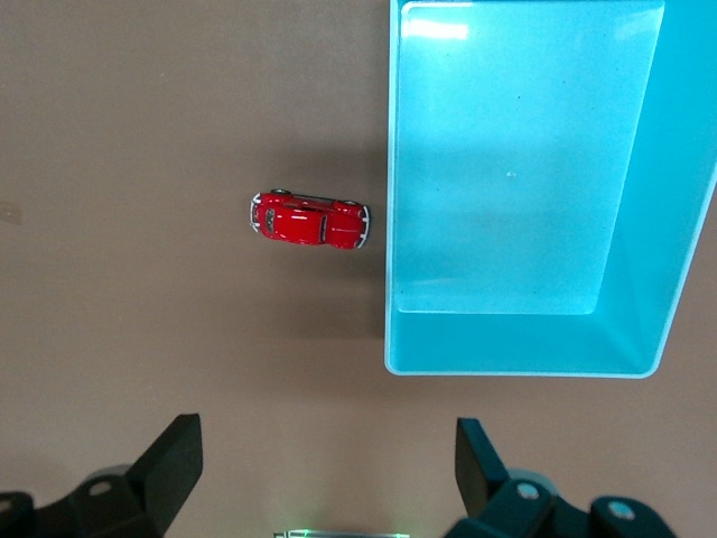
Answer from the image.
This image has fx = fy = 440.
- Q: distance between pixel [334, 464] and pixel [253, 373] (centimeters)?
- 16.7 cm
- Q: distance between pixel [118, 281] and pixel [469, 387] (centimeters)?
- 41.7 cm
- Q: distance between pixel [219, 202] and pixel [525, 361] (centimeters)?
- 33.5 cm
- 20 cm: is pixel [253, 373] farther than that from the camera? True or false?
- true
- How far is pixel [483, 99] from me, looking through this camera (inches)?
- 15.4 in
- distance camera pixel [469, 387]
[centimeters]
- 51.0 cm
